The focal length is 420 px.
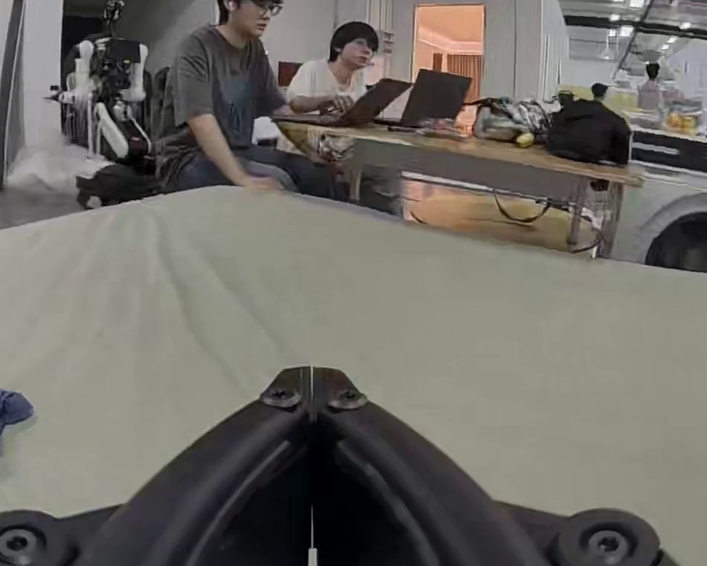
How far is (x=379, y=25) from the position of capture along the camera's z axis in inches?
215.44

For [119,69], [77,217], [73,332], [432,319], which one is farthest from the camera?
[119,69]

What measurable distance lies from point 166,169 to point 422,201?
1.062 metres

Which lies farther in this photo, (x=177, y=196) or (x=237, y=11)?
(x=237, y=11)

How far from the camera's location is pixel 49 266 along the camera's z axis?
1.790 ft

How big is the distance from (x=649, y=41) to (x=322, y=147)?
7684 millimetres

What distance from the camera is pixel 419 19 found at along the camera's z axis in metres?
5.548

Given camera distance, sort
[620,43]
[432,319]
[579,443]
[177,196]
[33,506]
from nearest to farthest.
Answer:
[33,506] < [579,443] < [432,319] < [177,196] < [620,43]

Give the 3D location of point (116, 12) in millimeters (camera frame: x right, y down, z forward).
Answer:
(-1658, -1822, 2206)

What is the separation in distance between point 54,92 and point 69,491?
136.59 inches

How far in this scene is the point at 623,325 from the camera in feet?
1.817

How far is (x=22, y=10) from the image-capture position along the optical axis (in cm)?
236.8

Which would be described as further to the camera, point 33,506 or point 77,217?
point 77,217

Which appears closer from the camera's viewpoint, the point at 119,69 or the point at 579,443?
the point at 579,443

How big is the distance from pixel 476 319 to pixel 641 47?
323.40 inches

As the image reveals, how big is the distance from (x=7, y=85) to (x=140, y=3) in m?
2.810

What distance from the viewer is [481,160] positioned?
1.219 m

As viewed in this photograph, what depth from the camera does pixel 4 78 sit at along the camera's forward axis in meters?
2.486

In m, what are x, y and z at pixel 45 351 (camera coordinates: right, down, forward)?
(-0.326, 0.092, 0.382)

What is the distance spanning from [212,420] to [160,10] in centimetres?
587.5

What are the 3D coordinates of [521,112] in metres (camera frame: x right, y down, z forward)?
(0.570, -0.535, 1.262)

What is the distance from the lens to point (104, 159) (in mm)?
2702

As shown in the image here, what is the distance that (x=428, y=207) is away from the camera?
5.588ft
